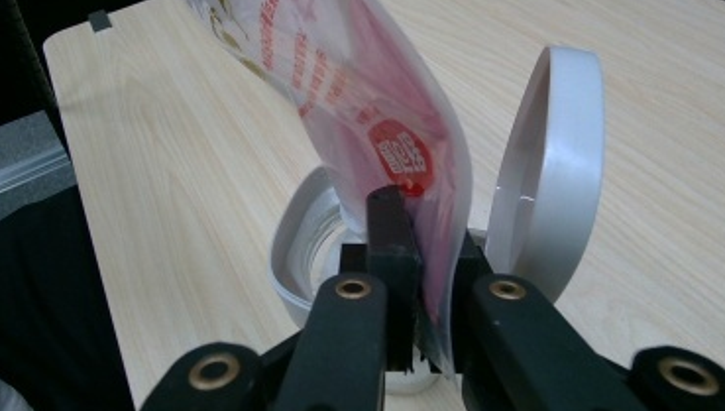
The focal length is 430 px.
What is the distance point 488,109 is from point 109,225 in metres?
0.308

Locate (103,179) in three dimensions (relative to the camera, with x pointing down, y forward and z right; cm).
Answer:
(-2.1, 34.6, -21.0)

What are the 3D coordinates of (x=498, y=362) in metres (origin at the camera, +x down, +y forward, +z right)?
(0.022, 0.061, 0.019)

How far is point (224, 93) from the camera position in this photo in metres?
0.397

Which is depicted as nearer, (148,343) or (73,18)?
(148,343)

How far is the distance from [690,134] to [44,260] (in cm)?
55.0

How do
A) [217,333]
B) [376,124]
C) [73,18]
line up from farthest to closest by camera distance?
[73,18] → [217,333] → [376,124]

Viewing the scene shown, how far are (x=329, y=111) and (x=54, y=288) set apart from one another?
374 millimetres

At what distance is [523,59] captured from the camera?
382 mm

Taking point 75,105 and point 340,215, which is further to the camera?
point 75,105

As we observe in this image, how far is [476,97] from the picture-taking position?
35.9 centimetres

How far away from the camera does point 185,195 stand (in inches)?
12.87

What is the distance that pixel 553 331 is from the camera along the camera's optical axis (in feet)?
0.198

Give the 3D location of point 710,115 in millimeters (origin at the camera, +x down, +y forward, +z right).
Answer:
(-70, 322, 269)

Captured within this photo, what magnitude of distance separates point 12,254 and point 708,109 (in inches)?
23.89

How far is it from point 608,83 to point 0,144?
1.614 m

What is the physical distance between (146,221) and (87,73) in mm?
231

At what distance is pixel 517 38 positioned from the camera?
0.401 meters

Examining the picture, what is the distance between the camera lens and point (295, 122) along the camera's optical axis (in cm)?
36.3

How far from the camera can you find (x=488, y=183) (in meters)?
0.305

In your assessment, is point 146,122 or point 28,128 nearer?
point 146,122

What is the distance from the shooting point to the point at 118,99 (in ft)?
1.338

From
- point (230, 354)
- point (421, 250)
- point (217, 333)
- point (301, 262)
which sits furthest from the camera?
point (217, 333)
